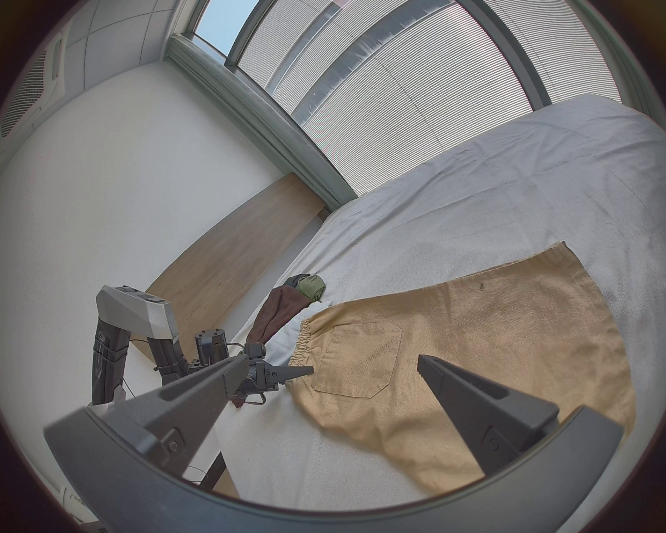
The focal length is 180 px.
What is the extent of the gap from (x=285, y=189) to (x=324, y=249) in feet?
2.336

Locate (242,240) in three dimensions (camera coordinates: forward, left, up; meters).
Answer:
(0.984, 0.525, 0.154)

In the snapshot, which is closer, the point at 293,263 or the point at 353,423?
the point at 353,423

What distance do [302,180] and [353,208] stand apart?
1.795ft

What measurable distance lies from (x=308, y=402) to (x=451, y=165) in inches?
34.16

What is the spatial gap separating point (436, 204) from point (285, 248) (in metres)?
0.910

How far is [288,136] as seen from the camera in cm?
108.0

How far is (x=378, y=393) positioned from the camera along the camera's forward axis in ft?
0.617

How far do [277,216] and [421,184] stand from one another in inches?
35.21

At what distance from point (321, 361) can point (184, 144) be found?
4.979 ft

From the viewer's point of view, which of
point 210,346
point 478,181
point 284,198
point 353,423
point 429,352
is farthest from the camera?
point 284,198

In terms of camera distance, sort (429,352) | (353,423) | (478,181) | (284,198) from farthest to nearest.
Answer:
(284,198), (478,181), (429,352), (353,423)

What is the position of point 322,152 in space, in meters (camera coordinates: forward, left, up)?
(1.232, 0.076, 0.858)

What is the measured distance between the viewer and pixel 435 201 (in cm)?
47.2

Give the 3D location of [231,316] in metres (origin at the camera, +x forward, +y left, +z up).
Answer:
(0.855, 0.532, -0.261)

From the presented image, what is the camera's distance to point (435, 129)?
0.811m

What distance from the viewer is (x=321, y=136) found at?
1144 mm

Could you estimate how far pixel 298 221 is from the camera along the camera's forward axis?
125.3 cm

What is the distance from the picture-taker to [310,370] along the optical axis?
27.2 centimetres

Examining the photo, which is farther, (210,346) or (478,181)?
(478,181)

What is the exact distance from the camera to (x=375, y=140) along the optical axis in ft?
3.348

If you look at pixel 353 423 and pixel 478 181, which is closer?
pixel 353 423

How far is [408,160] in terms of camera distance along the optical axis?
3.340 feet
